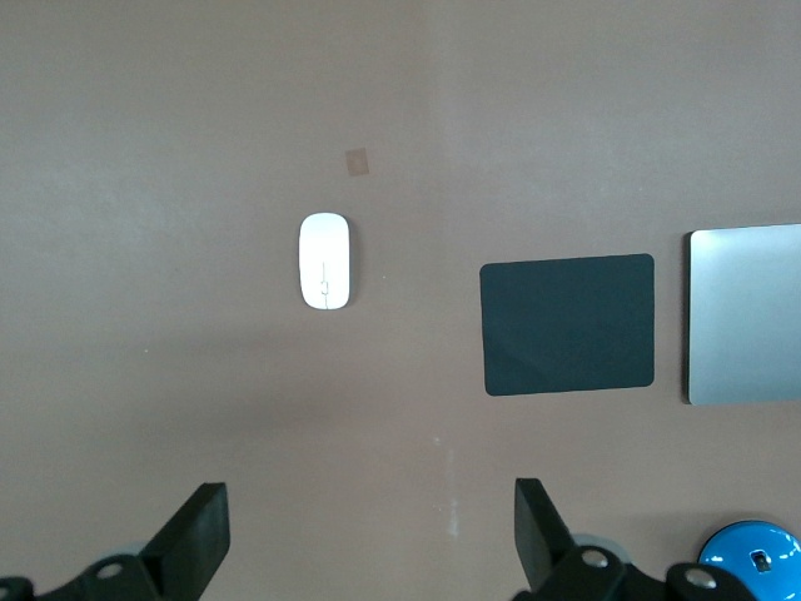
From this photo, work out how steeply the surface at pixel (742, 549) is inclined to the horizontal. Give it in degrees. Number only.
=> 11
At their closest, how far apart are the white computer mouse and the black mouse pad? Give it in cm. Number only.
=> 15.7
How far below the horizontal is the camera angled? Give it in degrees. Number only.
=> 82
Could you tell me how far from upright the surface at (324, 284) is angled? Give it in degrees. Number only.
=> 89
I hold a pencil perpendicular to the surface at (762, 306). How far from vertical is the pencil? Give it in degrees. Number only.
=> 0
